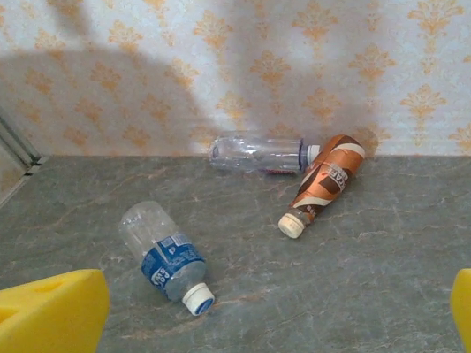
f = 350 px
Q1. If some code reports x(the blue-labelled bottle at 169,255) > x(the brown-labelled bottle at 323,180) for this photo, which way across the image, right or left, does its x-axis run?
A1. left

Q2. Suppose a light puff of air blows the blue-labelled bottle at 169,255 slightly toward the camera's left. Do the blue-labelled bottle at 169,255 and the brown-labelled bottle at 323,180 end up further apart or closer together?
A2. further apart

